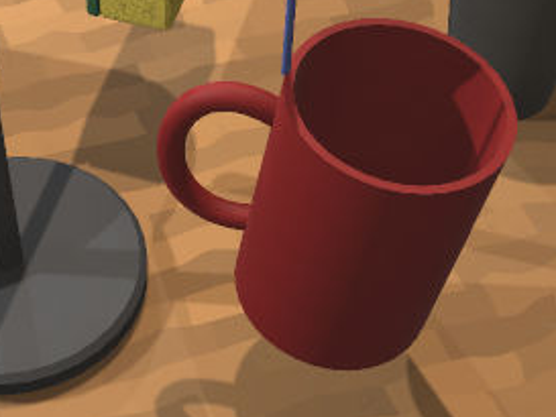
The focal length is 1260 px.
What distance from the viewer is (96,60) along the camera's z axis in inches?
24.14

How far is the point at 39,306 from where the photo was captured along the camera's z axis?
1.657 ft

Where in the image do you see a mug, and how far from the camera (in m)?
(335, 224), 0.394 m

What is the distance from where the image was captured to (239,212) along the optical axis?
0.453 meters

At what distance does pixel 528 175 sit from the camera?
58.1 cm

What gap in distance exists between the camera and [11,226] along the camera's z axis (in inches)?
19.50

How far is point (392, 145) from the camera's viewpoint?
0.461 m

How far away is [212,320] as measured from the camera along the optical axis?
523 millimetres
